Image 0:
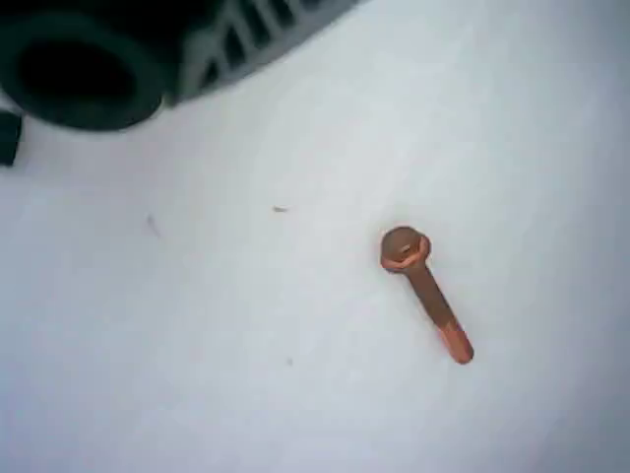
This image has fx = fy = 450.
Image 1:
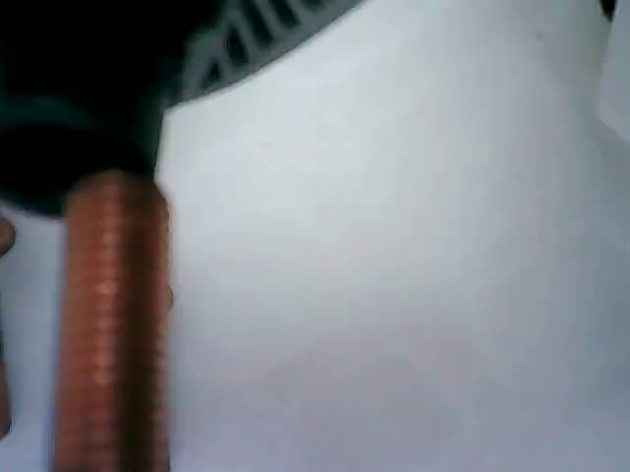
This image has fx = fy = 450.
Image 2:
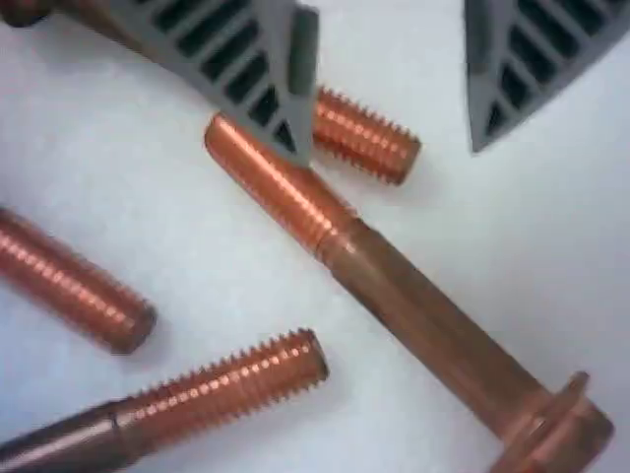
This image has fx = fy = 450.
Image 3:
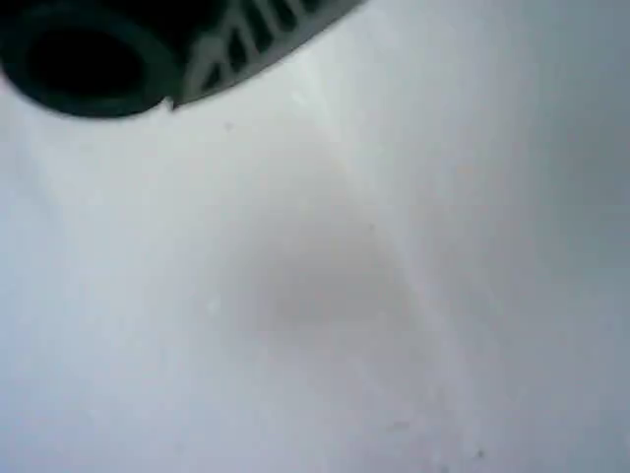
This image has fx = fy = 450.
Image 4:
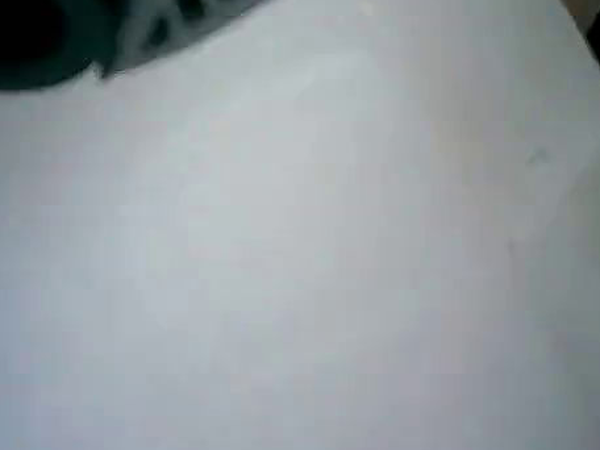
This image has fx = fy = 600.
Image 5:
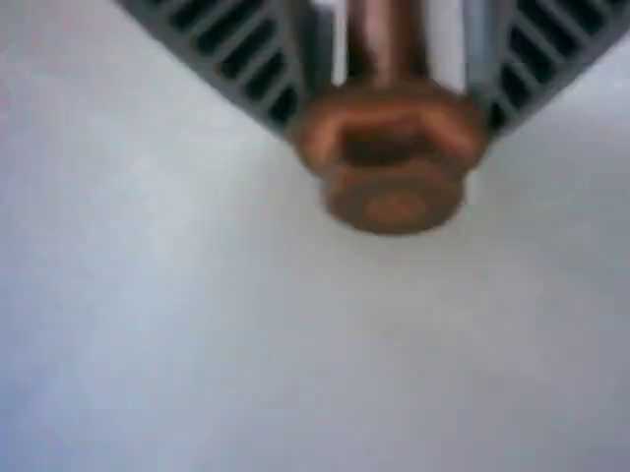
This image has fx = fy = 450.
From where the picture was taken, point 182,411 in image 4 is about 6.3 inches away.
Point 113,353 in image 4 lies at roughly 6.1 inches from the camera.
